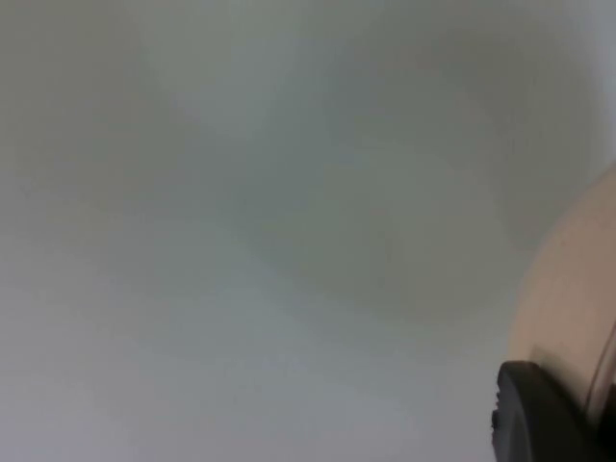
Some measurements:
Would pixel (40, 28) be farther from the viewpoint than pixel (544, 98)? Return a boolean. False
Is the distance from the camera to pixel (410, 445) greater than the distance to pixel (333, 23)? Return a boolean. True
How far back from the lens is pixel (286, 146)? 0.222 metres.
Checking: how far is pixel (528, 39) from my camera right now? 0.230 metres.
